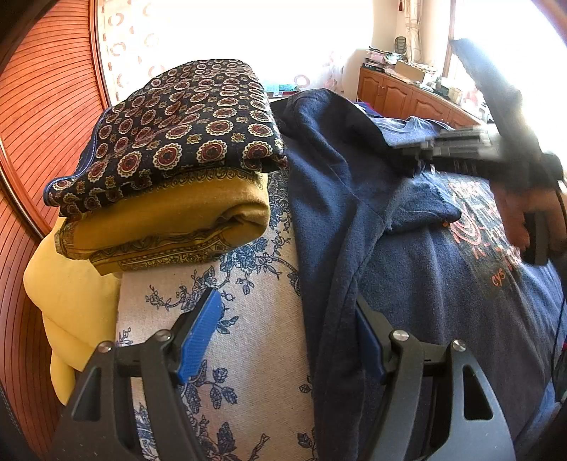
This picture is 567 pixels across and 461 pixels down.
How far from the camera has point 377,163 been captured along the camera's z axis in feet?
0.621

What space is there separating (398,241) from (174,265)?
16.3cm

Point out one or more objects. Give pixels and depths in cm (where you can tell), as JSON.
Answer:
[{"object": "navy T-shirt", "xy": [425, 284], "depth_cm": 12.6}, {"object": "yellow pillow", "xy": [74, 294]}]

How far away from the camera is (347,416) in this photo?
0.076 meters

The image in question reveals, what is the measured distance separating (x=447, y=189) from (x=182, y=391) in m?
0.303

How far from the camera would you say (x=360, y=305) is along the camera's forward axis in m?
0.095

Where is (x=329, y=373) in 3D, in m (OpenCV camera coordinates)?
(0.023, 0.067, 0.089)

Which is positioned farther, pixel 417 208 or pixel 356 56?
pixel 356 56

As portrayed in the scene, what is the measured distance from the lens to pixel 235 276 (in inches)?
5.16

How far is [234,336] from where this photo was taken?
0.108 m

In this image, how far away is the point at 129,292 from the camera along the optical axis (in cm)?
11.6

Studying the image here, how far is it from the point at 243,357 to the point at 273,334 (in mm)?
21

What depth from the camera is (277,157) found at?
4.50 inches

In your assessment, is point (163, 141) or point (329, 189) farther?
point (329, 189)

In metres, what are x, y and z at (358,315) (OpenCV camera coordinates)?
(0.035, 0.037, 0.091)

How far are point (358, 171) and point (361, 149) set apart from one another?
0.039 metres

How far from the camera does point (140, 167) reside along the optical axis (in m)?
0.092
